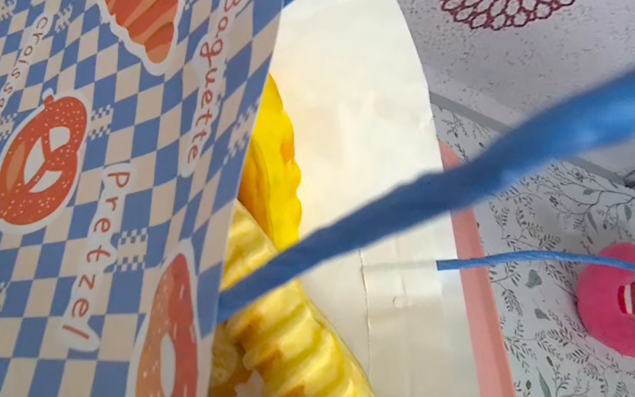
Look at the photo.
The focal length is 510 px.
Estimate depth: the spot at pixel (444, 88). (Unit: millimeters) Approx. 768 millimeters
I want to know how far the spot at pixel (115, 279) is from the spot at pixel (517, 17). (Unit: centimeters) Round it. Approx. 66 centimeters
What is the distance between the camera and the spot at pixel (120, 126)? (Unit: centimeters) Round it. Approx. 15 centimeters
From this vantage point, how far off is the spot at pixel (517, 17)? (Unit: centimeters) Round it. Approx. 68 centimeters
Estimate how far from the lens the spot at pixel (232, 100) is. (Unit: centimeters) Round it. Approx. 11 centimeters
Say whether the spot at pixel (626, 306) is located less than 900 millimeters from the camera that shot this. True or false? True
